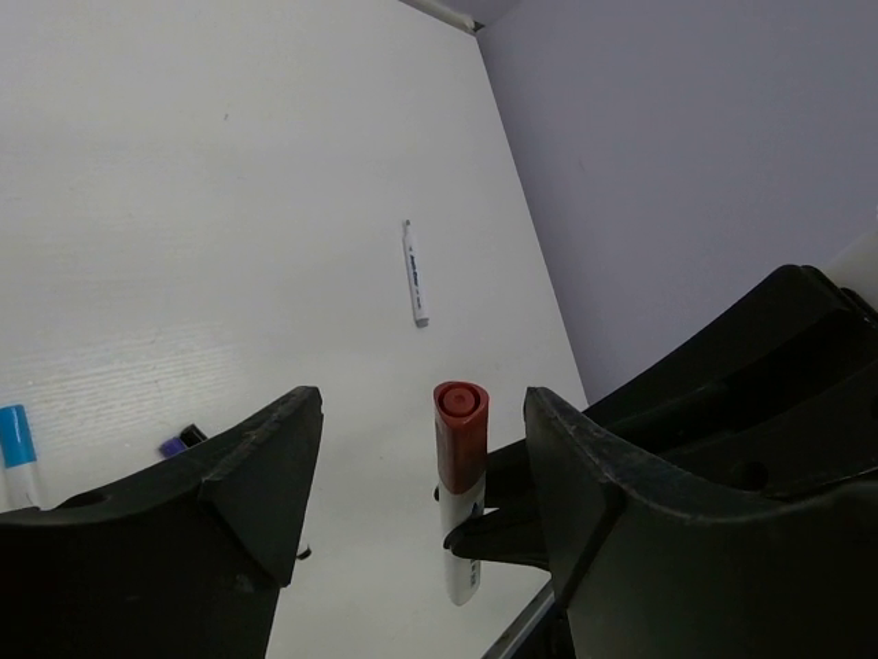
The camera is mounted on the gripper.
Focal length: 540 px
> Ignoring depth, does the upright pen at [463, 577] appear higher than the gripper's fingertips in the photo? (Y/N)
N
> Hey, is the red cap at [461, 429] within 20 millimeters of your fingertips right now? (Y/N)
N
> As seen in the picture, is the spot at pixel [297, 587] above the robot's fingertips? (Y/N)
N
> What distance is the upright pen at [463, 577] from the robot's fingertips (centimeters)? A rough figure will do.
7
